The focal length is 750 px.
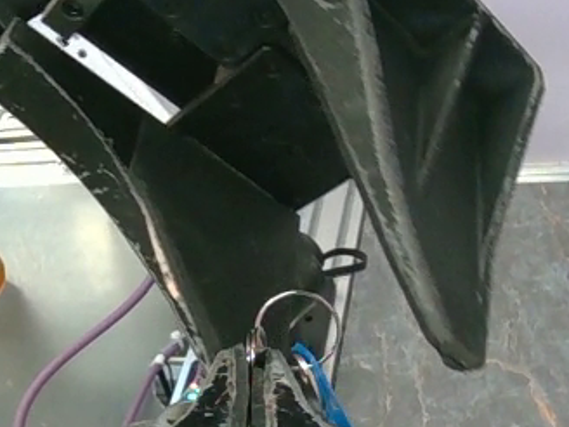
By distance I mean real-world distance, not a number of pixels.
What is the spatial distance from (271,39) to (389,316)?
1.473 feet

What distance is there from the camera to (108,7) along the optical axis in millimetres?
200

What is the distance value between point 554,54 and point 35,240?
0.543 metres

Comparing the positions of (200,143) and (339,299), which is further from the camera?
(339,299)

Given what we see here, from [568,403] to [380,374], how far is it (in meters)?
0.135

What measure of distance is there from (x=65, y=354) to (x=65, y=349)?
0.069 feet

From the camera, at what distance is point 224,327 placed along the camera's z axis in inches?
7.30

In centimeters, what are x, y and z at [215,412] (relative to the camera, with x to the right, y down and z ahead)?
(-1.0, 2.8, 10.4)

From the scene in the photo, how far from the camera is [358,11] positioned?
5.88 inches

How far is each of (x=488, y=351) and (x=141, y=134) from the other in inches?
17.04

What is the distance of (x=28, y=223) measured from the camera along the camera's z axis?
811 millimetres

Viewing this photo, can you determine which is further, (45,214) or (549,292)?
(45,214)

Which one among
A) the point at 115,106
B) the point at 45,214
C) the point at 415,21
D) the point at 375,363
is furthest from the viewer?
the point at 45,214

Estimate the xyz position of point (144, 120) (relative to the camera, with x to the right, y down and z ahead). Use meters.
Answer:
(-0.038, -0.024, 0.203)

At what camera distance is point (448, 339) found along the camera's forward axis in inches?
5.64

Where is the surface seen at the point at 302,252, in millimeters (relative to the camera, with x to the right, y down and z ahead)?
(5, 12, 227)

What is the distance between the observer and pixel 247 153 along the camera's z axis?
0.218 metres

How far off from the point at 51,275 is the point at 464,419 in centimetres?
42.4

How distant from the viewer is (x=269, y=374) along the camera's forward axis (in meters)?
0.124

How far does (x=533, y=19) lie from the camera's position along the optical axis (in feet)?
2.257

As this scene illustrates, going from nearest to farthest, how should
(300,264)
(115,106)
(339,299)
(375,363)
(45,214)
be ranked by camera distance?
(115,106), (300,264), (375,363), (339,299), (45,214)

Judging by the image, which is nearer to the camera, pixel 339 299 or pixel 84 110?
pixel 84 110

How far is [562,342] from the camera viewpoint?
0.559 m
